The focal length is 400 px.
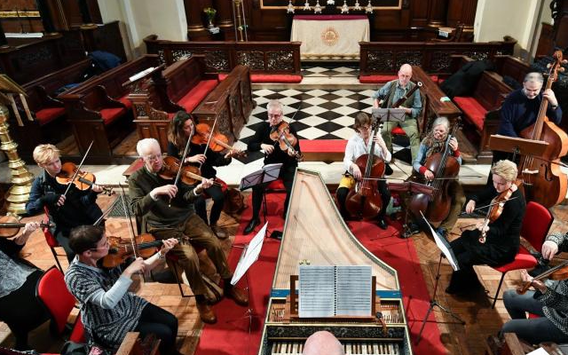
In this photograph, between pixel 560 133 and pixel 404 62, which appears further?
pixel 404 62

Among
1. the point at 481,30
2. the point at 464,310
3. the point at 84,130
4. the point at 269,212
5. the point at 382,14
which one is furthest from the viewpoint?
the point at 382,14

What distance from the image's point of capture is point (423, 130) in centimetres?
574

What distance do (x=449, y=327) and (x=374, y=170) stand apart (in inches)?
65.2

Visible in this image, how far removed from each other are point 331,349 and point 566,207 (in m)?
4.42

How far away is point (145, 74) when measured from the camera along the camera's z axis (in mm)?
5681

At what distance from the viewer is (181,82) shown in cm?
725

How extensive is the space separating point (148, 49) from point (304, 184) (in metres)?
7.27

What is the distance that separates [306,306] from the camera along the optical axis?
2.38 metres

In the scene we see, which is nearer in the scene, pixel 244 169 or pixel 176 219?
pixel 176 219

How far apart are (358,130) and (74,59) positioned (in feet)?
23.8

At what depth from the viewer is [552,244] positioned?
2691 millimetres

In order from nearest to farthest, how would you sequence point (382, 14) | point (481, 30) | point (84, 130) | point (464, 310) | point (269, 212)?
point (464, 310) < point (269, 212) < point (84, 130) < point (481, 30) < point (382, 14)

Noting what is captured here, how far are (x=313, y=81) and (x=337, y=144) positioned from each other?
12.2 ft

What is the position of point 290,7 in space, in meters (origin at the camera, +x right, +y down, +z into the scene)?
(0.22, -4.39, 10.26)

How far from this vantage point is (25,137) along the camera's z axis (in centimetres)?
632

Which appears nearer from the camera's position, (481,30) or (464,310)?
(464,310)

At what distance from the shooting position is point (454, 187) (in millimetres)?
3873

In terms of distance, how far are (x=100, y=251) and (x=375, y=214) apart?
2779mm

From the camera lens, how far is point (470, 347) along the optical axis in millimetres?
2998

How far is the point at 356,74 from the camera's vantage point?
30.9 feet

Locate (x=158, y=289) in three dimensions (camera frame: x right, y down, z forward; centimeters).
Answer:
(-115, 105, 388)

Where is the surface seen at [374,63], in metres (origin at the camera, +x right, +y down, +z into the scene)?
(2.07, -2.57, 8.72)
